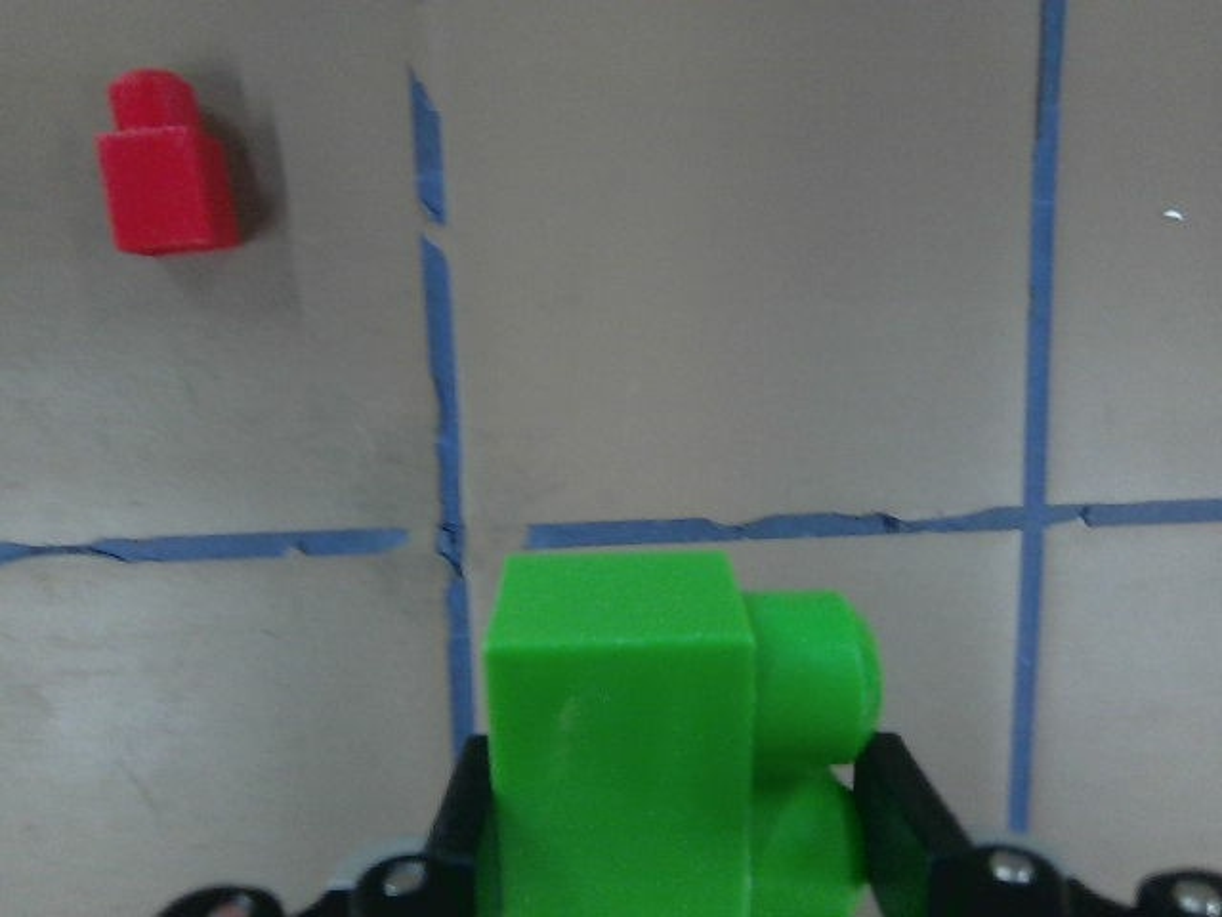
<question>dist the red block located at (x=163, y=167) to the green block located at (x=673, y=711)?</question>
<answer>Best guess: 25.9 cm.</answer>
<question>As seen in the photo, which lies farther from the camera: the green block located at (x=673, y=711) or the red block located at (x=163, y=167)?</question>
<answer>The red block.</answer>
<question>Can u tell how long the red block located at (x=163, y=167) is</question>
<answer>5.9 cm, roughly.</answer>
